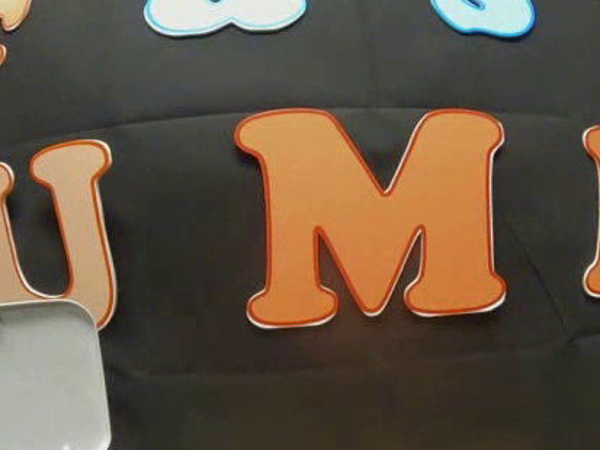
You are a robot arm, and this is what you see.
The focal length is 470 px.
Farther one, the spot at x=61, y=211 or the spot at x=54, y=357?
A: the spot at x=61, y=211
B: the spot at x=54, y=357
A
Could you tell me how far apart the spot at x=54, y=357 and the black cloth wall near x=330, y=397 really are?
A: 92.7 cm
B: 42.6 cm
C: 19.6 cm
B
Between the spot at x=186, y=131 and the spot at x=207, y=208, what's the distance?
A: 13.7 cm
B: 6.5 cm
A
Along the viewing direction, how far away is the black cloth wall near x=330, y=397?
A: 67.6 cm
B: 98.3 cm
A
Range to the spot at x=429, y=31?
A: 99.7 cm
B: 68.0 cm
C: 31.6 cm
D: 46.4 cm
B
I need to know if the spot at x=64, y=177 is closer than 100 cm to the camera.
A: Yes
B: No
A
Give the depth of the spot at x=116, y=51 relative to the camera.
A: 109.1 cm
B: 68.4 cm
B
